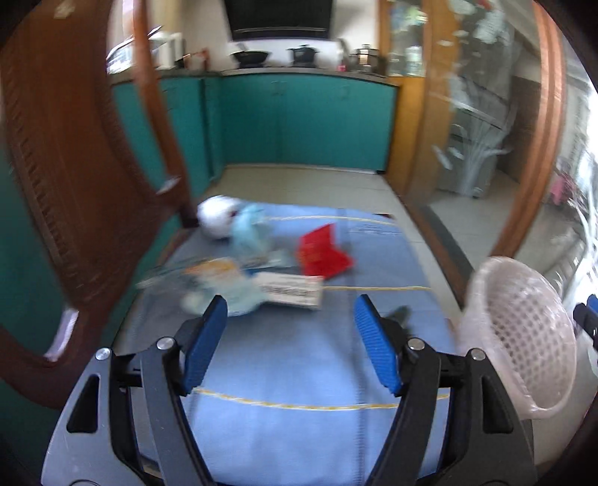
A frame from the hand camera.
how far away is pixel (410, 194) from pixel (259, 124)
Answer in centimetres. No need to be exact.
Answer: Around 115 cm.
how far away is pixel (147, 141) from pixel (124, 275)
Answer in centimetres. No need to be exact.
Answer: Around 73 cm.
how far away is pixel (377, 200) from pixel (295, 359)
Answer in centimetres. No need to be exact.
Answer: Around 136 cm.
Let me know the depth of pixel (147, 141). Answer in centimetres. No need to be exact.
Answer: It's 69 cm away.
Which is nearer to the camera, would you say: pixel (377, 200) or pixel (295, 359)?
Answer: Closer: pixel (295, 359)
